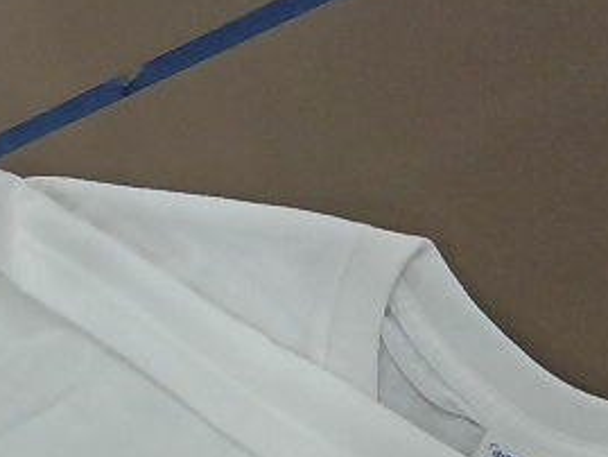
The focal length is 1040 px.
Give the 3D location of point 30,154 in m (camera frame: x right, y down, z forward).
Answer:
(-0.121, -0.033, 0.453)

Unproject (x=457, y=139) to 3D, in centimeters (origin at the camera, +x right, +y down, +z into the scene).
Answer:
(5.7, -3.3, 40.4)

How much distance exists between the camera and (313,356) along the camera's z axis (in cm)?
41.5

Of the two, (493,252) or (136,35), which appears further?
(136,35)

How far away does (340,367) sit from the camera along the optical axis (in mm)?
412

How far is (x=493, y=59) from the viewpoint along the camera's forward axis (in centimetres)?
40.1

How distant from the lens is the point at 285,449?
0.42 meters

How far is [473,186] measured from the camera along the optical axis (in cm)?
40.2

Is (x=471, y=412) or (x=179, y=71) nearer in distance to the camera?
(x=471, y=412)

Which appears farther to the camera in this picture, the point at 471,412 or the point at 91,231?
the point at 91,231

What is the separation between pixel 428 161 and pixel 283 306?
0.08 metres

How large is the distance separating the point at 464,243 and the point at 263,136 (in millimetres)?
89

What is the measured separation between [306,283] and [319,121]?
0.211ft

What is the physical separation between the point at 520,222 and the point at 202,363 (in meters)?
0.14

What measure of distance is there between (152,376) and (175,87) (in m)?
0.12

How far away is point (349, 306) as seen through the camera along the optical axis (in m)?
0.41

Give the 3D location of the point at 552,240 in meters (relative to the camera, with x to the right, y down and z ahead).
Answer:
(0.089, 0.005, 0.394)

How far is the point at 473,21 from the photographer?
15.87 inches

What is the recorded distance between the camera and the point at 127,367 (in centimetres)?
43.6

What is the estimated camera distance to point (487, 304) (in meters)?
0.40

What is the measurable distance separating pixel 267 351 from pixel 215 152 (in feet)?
0.28
